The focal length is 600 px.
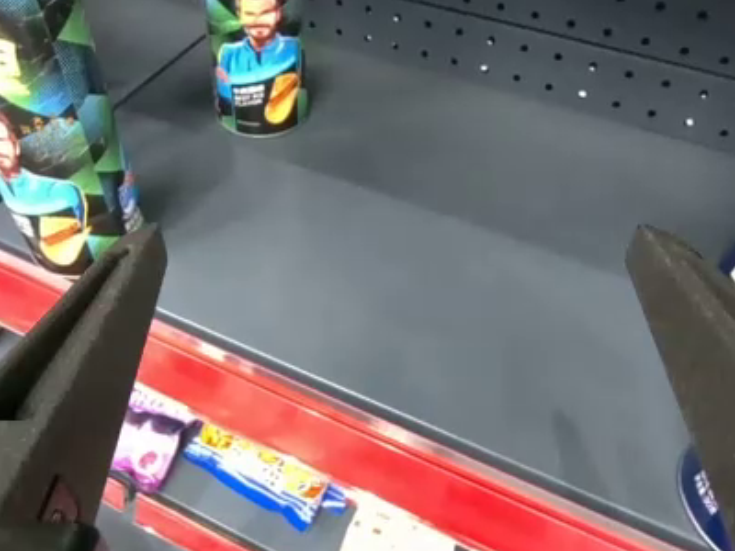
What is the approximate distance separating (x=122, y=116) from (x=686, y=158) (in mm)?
398

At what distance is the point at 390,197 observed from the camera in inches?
15.21

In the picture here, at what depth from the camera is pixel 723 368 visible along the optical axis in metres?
0.10

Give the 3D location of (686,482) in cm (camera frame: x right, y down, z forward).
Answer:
(13.6, 8.8, 26.5)

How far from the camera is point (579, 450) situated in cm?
28.1

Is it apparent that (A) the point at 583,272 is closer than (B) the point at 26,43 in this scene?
No

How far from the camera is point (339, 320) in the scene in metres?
0.32

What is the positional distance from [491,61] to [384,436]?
0.31 meters

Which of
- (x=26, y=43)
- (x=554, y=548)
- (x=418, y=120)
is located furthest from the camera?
(x=418, y=120)

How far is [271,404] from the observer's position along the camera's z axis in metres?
0.30

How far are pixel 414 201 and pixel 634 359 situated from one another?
15.6cm

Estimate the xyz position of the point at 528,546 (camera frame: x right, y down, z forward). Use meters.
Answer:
(0.073, 0.124, 0.281)

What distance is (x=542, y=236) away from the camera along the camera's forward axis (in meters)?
0.37

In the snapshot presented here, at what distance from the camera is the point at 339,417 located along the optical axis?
287mm

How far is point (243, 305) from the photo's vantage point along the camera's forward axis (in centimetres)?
32.3

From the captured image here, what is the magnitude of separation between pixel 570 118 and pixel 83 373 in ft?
1.42

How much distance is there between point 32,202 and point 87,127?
0.159 ft

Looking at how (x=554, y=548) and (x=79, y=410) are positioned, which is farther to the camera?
(x=554, y=548)

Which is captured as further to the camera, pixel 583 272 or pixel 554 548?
pixel 583 272

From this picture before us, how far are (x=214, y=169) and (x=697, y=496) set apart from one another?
0.32 metres

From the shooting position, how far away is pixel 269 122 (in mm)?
406

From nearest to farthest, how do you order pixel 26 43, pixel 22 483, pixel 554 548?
pixel 22 483, pixel 26 43, pixel 554 548

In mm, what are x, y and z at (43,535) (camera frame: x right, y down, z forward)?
(-33, 27, 62)
